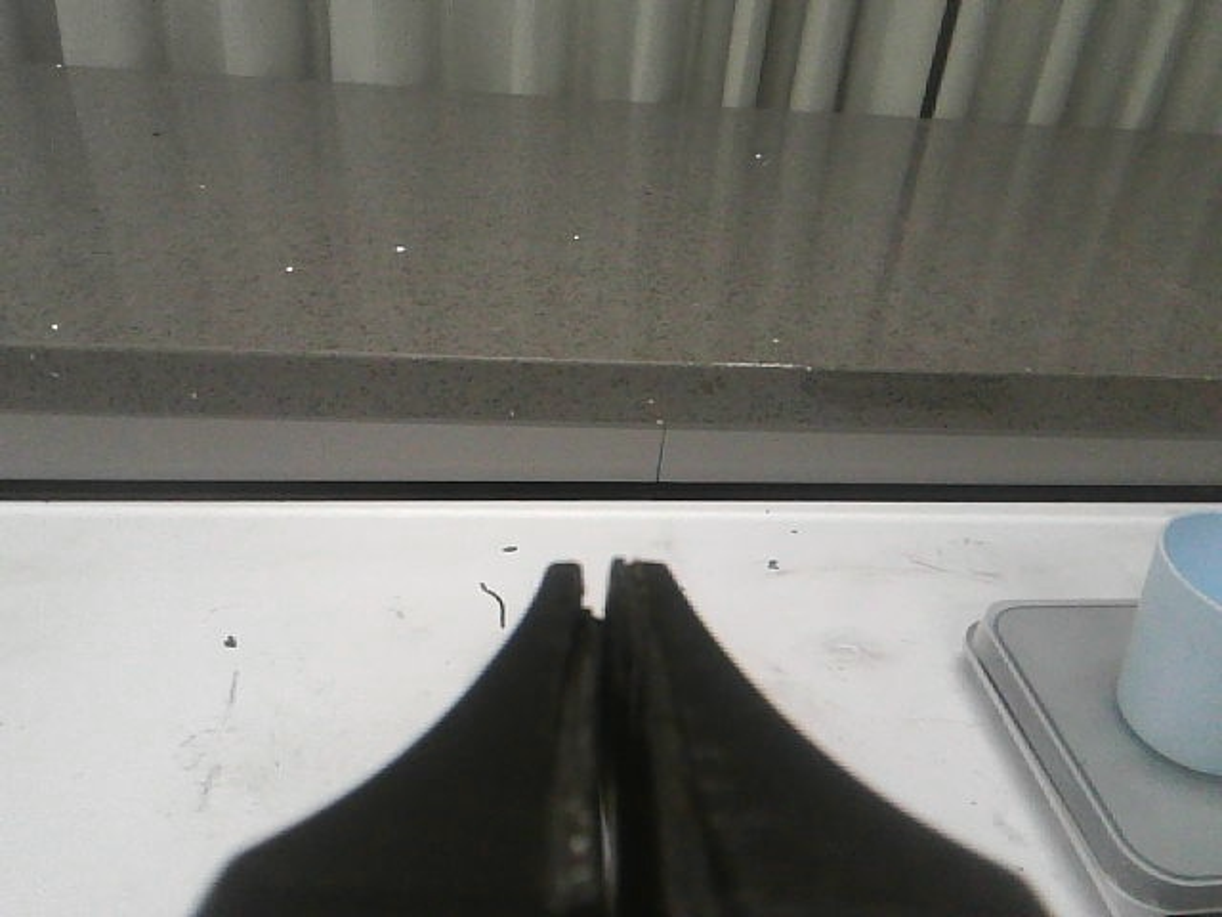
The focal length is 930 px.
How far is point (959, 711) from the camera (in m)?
0.44
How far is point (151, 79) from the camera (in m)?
0.98
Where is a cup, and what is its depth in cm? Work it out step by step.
Pixel: (1169, 688)
Edges: (1169, 522), (1169, 757)
Span in the image = 757 - 522 = 235 px
Actual span ≈ 9.2 cm
Distance = focal length · actual span / span in the image = 930 · 9.2 / 235 = 36.4 cm
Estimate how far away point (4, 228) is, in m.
0.61
